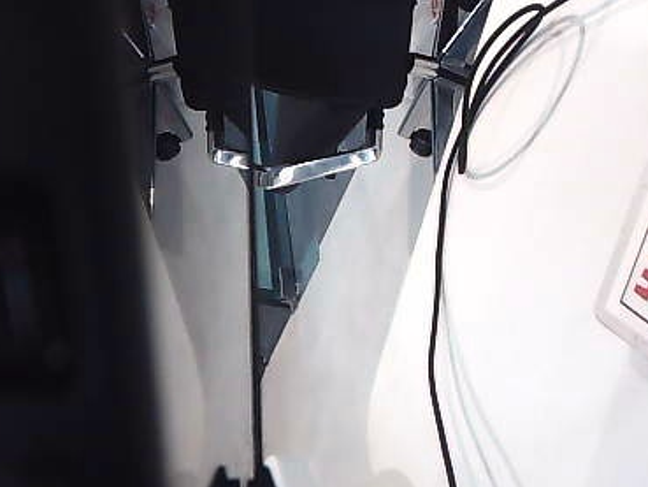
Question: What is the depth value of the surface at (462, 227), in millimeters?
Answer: Roughly 465mm from the viewpoint.

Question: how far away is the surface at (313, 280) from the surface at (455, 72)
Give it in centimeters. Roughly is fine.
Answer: The distance is about 111cm.

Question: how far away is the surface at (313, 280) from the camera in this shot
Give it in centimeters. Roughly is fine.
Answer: Roughly 265cm from the viewpoint.

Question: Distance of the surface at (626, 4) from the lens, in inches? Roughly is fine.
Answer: About 14in from the camera.

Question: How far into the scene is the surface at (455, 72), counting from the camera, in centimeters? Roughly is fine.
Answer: 170cm, roughly.

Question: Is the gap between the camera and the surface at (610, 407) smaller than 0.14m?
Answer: nope

